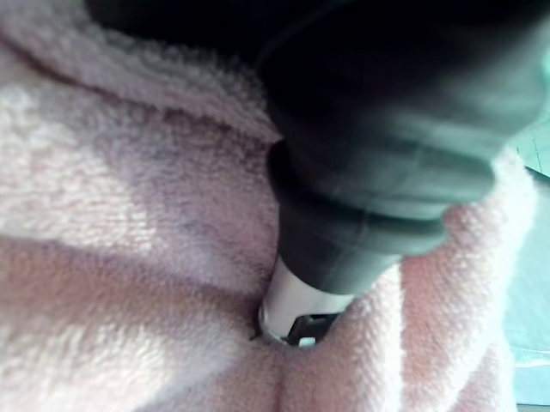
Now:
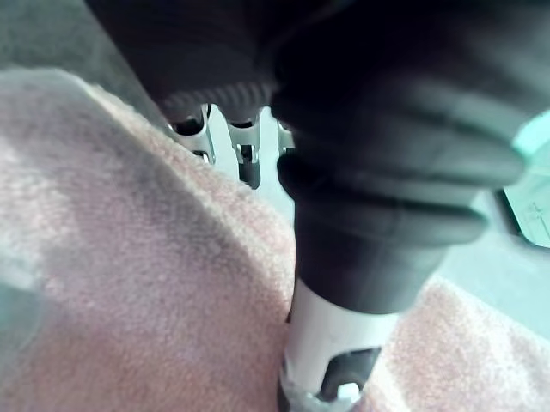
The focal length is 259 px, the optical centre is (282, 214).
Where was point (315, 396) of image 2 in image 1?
moved
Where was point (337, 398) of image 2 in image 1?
moved
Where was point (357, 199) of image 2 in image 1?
on the gripper
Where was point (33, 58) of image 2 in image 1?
out of view
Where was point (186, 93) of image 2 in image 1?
moved
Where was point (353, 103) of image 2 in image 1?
on the gripper
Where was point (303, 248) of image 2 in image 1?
on the gripper
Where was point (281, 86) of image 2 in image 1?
on the gripper
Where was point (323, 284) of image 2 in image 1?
on the gripper
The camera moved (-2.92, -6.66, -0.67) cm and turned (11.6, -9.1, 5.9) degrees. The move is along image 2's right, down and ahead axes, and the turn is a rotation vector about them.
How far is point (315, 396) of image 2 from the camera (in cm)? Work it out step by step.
Match in image 1: it moved, so can't triangulate
Depth ≈ 8.3 cm
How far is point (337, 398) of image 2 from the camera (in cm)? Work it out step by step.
Match in image 1: it moved, so can't triangulate
Depth ≈ 8.3 cm
